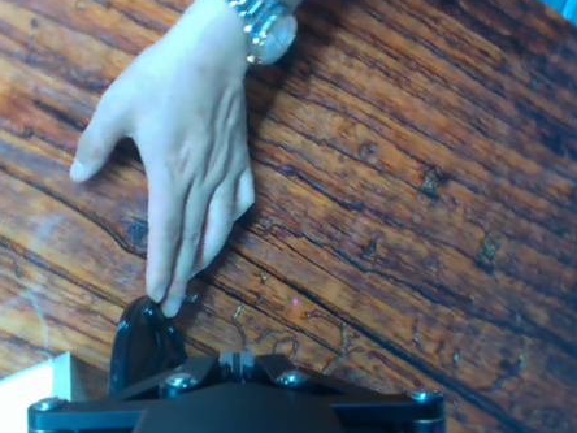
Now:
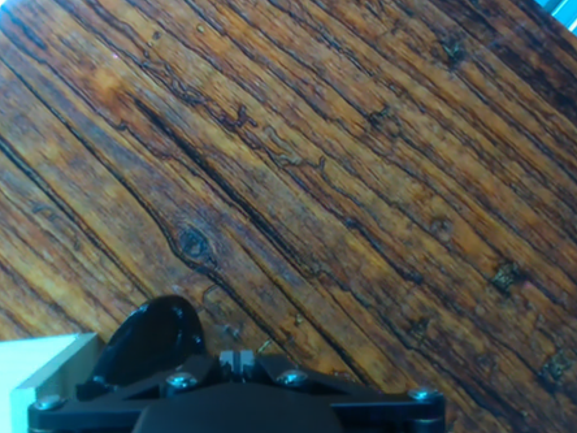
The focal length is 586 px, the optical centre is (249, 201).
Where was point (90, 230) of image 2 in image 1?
[28, 252]
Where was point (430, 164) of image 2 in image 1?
[346, 94]
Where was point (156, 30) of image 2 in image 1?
[32, 18]
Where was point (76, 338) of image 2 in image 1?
[52, 363]
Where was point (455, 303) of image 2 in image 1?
[395, 218]
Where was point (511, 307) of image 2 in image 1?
[442, 208]
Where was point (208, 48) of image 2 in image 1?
[96, 25]
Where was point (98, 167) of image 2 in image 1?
[14, 183]
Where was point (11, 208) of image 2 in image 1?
out of view
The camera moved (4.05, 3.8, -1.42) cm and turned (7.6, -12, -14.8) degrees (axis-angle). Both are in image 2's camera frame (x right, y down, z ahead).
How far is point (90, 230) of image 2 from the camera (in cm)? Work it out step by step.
In image 1: (28, 252)
Lens distortion: small
Corrected for the turn = (28, 252) rotated by (-7.6, 12, 14.8) degrees = (141, 285)
Parallax in y = 285 - 230 = 55 px
Pixels from centre = 285 - 201 = 84 px
Depth = (focal length · move down - pixels from centre · move ahead) / parallax = (586 · 3.8 - 84 · (-1.42)) / 55 = (2226.8 - (-119.28)) / 55 = 2346.08 / 55 = 42.7 cm
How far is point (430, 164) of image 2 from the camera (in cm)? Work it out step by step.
In image 1: (346, 94)
Lens distortion: small
Corrected for the turn = (346, 94) rotated by (-7.6, 12, 14.8) degrees = (491, 214)
Parallax in x = 491 - 430 = 61 px
Pixels from centre = 491 - 249 = 242 px
Depth = (focal length · move right - pixels from centre · move ahead) / parallax = (586 · 4.05 - 242 · (-1.42)) / 61 = (2373.3 - (-343.64)) / 61 = 2716.94 / 61 = 44.5 cm
